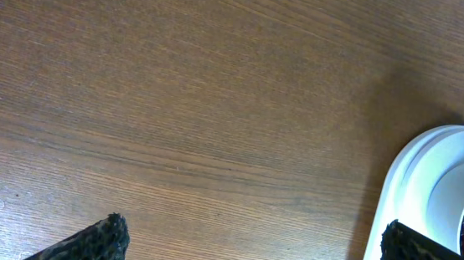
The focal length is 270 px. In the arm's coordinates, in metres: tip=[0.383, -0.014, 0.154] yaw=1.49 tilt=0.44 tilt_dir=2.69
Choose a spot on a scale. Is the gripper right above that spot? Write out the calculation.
Scale: at (450, 145)
Where the gripper would land: (229, 166)
Error right in the image: about 0.203 m
Error up in the image: about 0.021 m
Image right, in the arm's axes = (cos(yaw), sin(yaw)) = (cos(1.49), sin(1.49)) = (0.081, 0.997)
Image up, in the arm's axes = (-sin(yaw), cos(yaw)) = (-0.997, 0.081)
Move = error right * image right + error up * image up = 0.203 * (0.081, 0.997) + 0.021 * (-0.997, 0.081) = (-0.004, 0.204) m
Goal = tip + move = (0.383, -0.014) + (-0.004, 0.204) = (0.379, 0.190) m
Length of the move = sqrt((-0.004)^2 + 0.204^2) = 0.204 m
Lined up (within 0.02 m)? 0.204 >= 0.02, so no
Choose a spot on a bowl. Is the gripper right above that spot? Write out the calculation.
Bowl: at (456, 187)
Where the gripper would land: (229, 166)
Error right in the image: about 0.186 m
Error up in the image: about -0.012 m
Image right, in the arm's axes = (cos(yaw), sin(yaw)) = (cos(1.49), sin(1.49)) = (0.081, 0.997)
Image up, in the arm's axes = (-sin(yaw), cos(yaw)) = (-0.997, 0.081)
Move = error right * image right + error up * image up = 0.186 * (0.081, 0.997) + (-0.012) * (-0.997, 0.081) = (0.027, 0.184) m
Goal = tip + move = (0.383, -0.014) + (0.027, 0.184) = (0.410, 0.170) m
Length of the move = sqrt(0.027^2 + 0.184^2) = 0.186 m
Lined up (within 0.02 m)? 0.186 >= 0.02, so no
